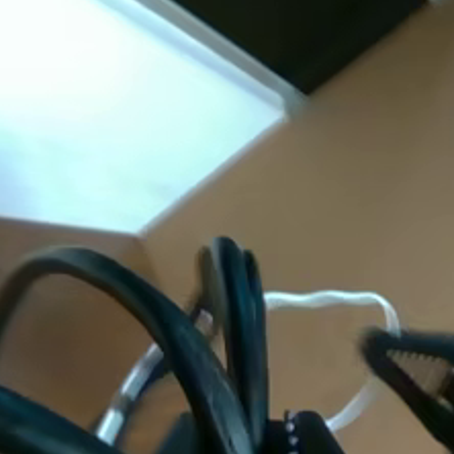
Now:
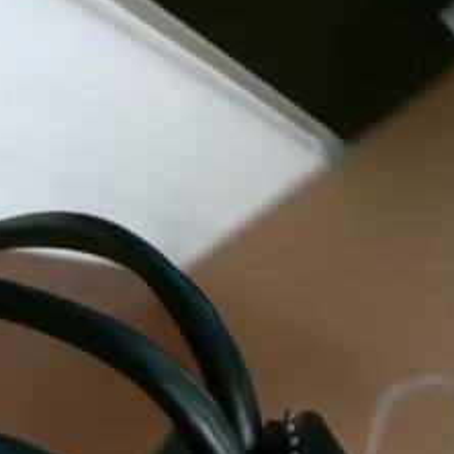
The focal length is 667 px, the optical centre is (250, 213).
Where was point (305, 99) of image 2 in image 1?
[263, 52]
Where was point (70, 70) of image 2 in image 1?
[8, 22]
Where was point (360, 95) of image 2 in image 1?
[320, 47]
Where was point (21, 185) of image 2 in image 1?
out of view
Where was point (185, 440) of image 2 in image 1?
on the gripper
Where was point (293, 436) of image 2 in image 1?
on the gripper
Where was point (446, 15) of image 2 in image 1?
out of view
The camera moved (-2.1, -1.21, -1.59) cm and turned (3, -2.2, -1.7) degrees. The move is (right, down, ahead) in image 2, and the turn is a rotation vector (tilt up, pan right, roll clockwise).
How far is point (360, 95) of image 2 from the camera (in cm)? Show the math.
Match in image 1: (320, 47)
Lens distortion: small
Without the rotation = (320, 47) rotated by (-3, 2.2, 1.7) degrees = (349, 85)
Parallax in x = 349 - 360 = -11 px
Pixels from centre = 349 - 250 = 99 px
Depth = (focal length * move right - pixels from centre * move ahead) / parallax = (667 * (-2.1) - 99 * (-1.59)) / (-11) = (-1400.7 - (-157.41)) / (-11) = -1243.29 / (-11) = 113.0 cm
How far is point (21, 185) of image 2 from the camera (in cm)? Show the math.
Match in image 1: out of view, so can't triangulate
Depth by eye ≈ 78.3 cm
